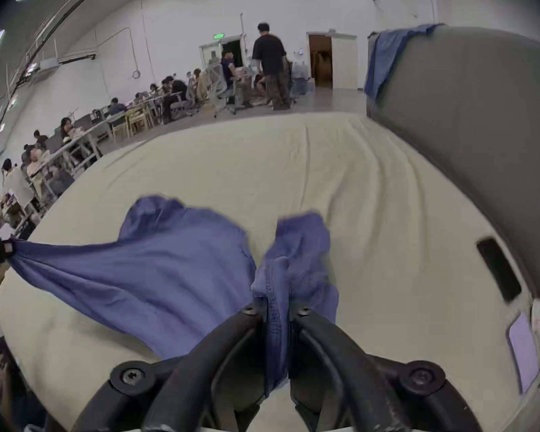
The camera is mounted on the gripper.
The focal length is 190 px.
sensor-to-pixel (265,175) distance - 20.8 in
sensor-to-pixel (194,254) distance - 12.6 in
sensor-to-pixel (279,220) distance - 15.2 in
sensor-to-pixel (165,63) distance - 188.5 in
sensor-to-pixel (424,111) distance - 18.3 in
